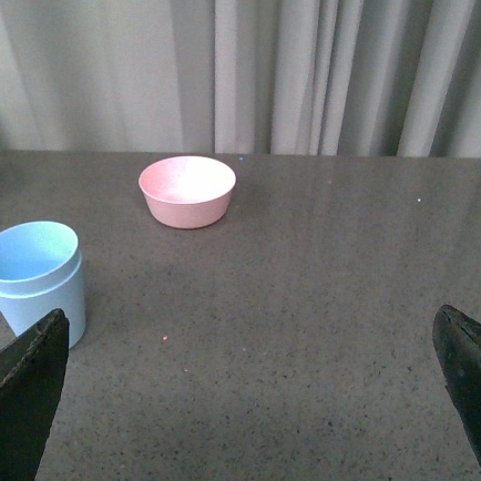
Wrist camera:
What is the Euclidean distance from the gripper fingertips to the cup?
about 33.3 centimetres
